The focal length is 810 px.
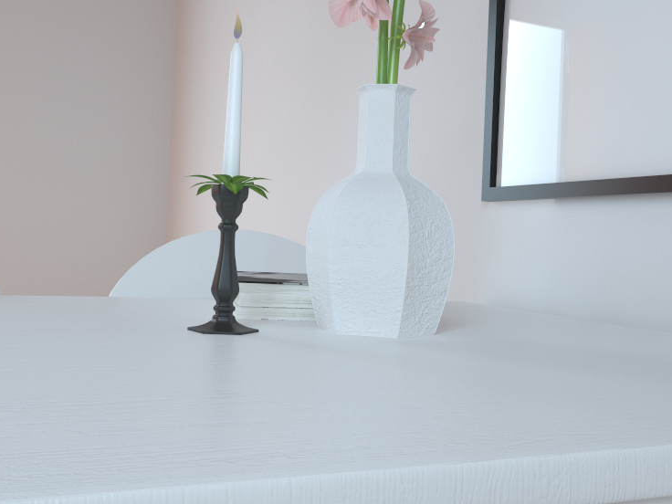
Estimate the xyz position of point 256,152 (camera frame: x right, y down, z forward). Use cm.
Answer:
(-23, -29, 235)

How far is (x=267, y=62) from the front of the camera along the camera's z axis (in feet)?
7.49

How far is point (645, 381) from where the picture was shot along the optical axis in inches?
22.0

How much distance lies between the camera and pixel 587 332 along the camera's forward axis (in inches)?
34.7

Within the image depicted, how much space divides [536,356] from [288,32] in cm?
165

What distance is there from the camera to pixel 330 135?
73.6 inches

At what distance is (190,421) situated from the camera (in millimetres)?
377

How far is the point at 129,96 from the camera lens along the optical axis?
3.27 metres

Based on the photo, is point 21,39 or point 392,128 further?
point 21,39

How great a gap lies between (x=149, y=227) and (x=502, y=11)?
2.32 m

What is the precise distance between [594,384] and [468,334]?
0.90ft

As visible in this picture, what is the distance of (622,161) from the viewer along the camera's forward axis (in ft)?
3.35

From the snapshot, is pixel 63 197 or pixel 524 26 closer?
pixel 524 26

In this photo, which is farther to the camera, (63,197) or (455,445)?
(63,197)

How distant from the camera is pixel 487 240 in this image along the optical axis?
1297mm

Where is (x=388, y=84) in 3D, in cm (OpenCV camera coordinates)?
(5, -16, 77)

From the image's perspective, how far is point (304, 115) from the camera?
6.63 feet

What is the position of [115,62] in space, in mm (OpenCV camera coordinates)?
(-894, -767, 3244)

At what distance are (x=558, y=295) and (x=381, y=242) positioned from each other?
1.61 ft

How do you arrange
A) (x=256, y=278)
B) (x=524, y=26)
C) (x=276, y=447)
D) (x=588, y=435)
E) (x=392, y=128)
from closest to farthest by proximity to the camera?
1. (x=276, y=447)
2. (x=588, y=435)
3. (x=392, y=128)
4. (x=256, y=278)
5. (x=524, y=26)

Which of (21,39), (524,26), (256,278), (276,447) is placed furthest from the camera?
(21,39)

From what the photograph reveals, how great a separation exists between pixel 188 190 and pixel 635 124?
2.24m

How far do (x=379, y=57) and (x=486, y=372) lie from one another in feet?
1.17
